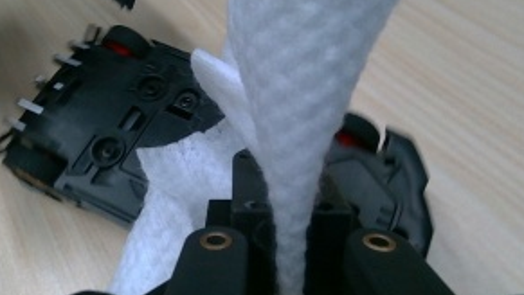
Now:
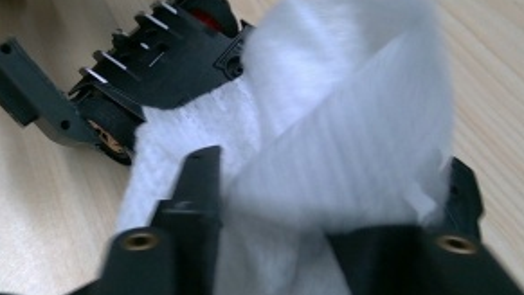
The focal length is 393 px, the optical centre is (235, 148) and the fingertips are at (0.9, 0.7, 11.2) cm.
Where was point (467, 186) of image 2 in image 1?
[406, 157]
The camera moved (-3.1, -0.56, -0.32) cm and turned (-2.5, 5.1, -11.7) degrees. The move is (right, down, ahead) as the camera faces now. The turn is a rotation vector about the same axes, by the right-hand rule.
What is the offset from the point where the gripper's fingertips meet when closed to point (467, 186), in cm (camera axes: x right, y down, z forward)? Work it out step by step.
Match in image 1: (406, 157)
Lens distortion: small
Corrected for the turn = (406, 157) rotated by (2.5, -5.1, 11.7) degrees = (362, 170)
Disparity in x = 362 - 467 = -105 px
Pixels from centre = 362 - 235 = 127 px
Depth = (focal length * move right - pixels from centre * move ahead) / disparity = (393 * (-3.1) - 127 * (-0.32)) / (-105) = (-1218.3 - (-40.64)) / (-105) = -1177.66 / (-105) = 11.2 cm
Right of the camera = (x - centre x) * depth / focal length = (467 - 235) * 11.2 / 393 = 6.6 cm
Down from the camera = (y - centre y) * depth / focal length = (186 - 148) * 11.2 / 393 = 1.1 cm
Offset = (right, down, depth) - fingertips = (6.6, 1.1, 11.2) - (0.9, 0.7, 11.2) = (5.7, 0.4, 0.0) cm
Is that point where the fingertips would close? no
